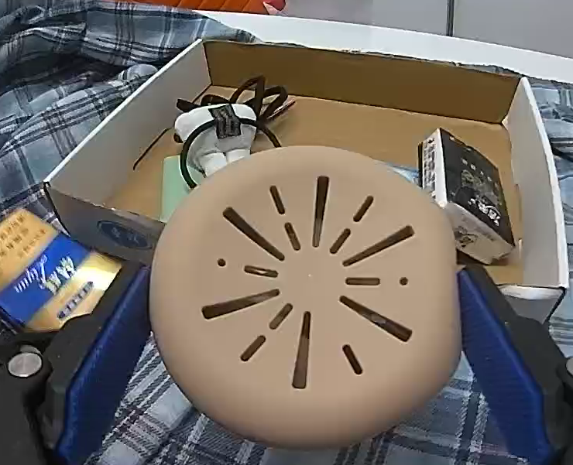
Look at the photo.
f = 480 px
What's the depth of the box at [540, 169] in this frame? about 22.2cm
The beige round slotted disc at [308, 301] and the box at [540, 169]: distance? about 17.3cm
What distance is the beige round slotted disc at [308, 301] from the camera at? about 11.4cm
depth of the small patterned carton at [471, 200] about 20.9cm
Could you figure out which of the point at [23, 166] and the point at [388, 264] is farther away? the point at [23, 166]
